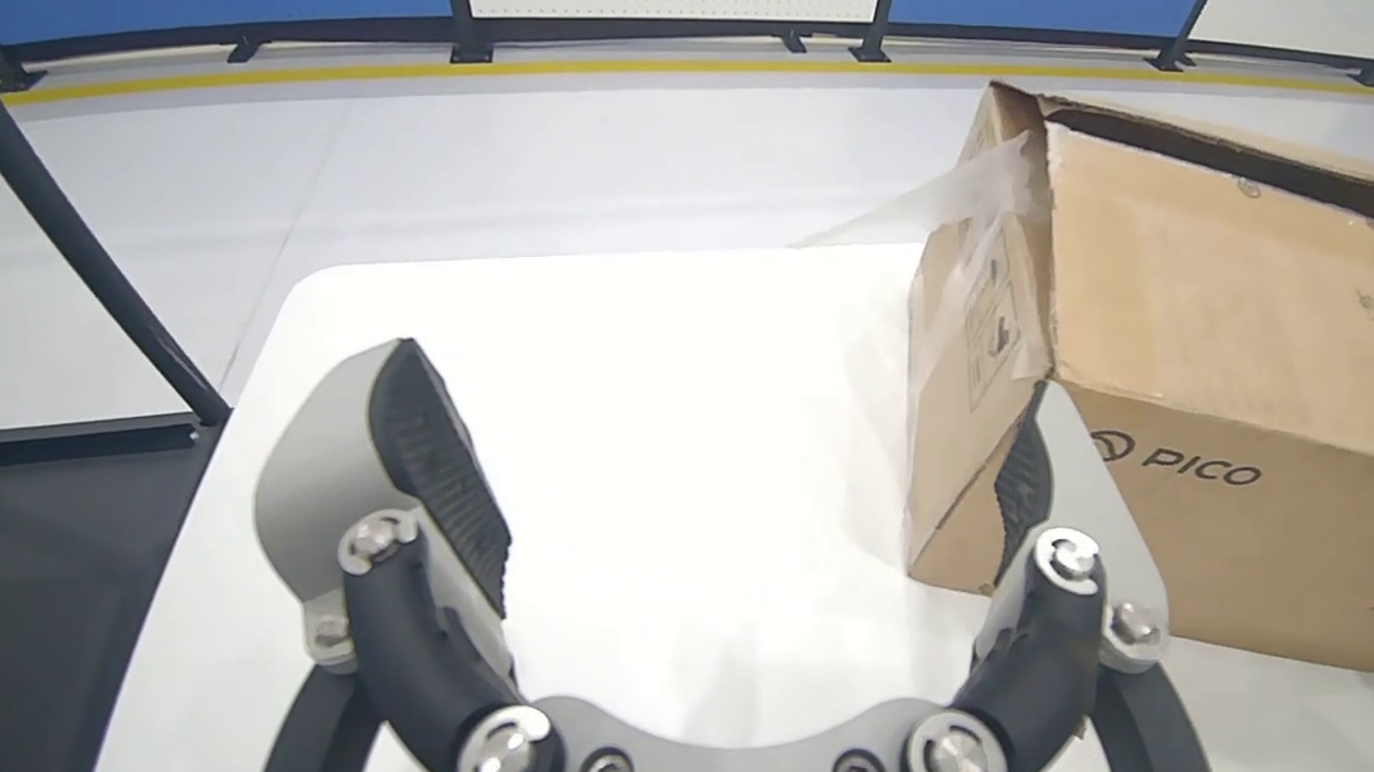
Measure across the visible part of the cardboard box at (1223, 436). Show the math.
Physical size ≈ 24.7 cm
Endpoints: (1185, 635), (1281, 142)
Apparent size = √((1281 - 1185)² + (635 - 142)²) = 502 px
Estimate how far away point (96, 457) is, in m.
0.535
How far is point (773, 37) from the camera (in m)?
2.325
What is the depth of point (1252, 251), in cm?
22.2
